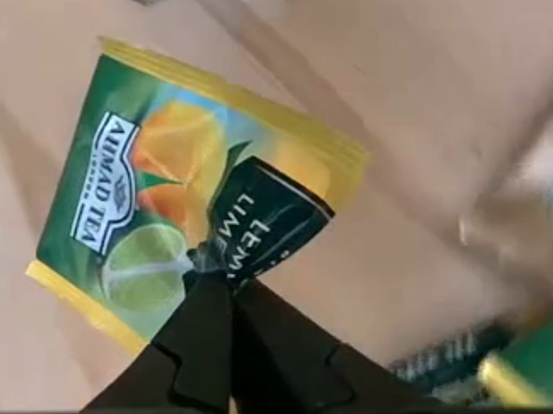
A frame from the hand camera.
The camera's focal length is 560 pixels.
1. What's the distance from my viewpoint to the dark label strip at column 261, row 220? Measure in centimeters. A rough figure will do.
approx. 10 cm
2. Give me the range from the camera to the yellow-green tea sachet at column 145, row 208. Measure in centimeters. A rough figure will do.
approx. 12 cm
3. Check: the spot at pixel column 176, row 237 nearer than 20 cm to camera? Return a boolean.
true
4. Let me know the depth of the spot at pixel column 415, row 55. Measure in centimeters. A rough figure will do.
approx. 16 cm
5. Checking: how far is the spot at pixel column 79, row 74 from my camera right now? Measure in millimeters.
approx. 213 mm
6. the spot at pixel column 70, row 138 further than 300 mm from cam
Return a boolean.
false
